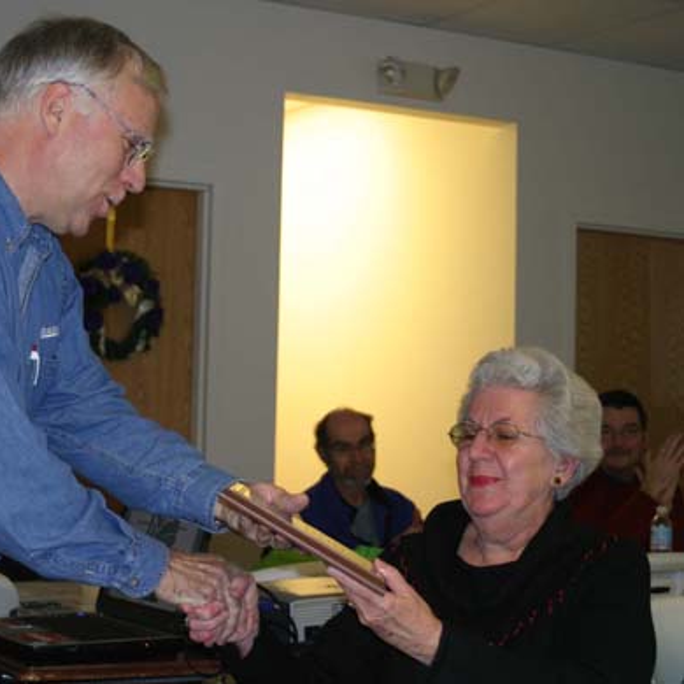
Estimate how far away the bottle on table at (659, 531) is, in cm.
389.1
